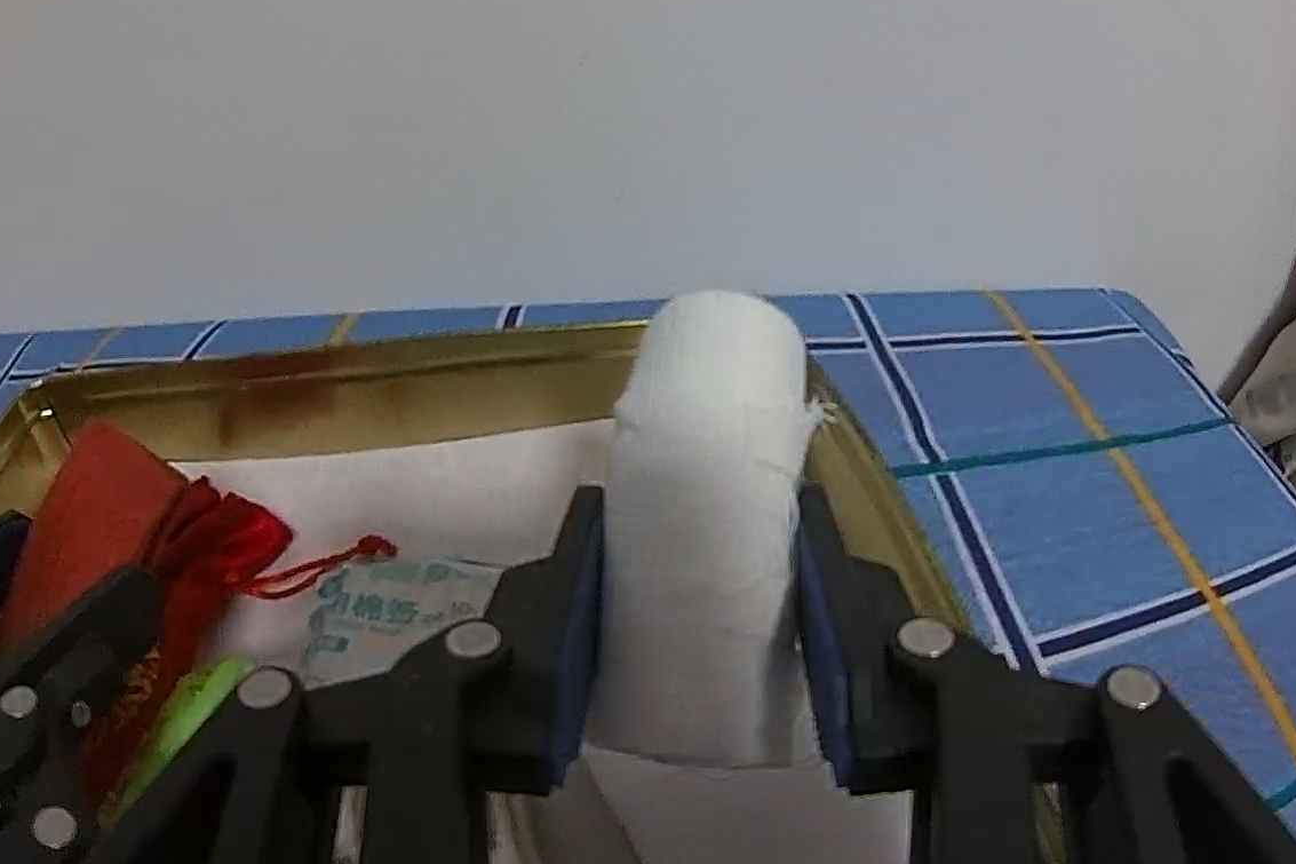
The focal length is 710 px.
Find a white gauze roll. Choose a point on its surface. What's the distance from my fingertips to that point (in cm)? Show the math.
Where the fingertips would meet: pixel (696, 523), depth: about 12.9 cm
White gauze roll: pixel (716, 417), depth: about 11.3 cm
Forward = object depth - fingertip depth = 11.3 - 12.9 = -1.6 cm
Right of the fingertips: about 0.3 cm
Down from the fingertips: about -2.2 cm
Distance = sqrt(forward^2 + right^2 + down^2) = sqrt((-1.6)^2 + 0.3^2 + (-2.2)^2) = 2.7 cm
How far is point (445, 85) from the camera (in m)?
0.272
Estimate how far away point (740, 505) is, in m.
0.106
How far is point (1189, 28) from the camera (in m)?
0.285
